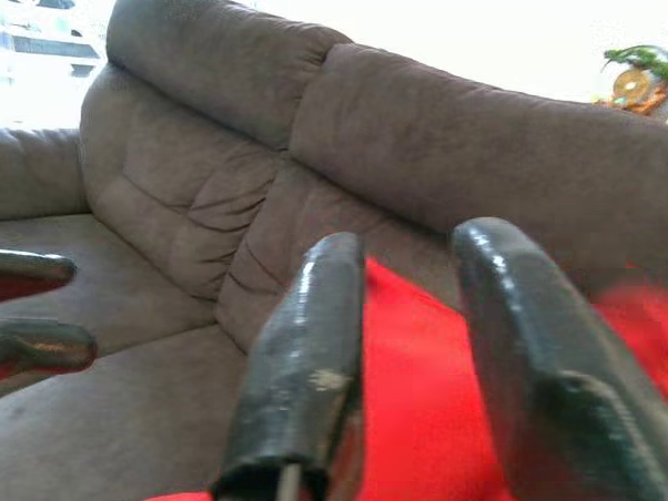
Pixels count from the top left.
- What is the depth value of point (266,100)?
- 0.758 m
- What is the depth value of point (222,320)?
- 0.786 m
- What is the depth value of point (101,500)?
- 0.463 m
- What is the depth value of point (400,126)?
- 0.568 m
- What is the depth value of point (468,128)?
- 0.513 m
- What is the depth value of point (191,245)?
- 0.839 m
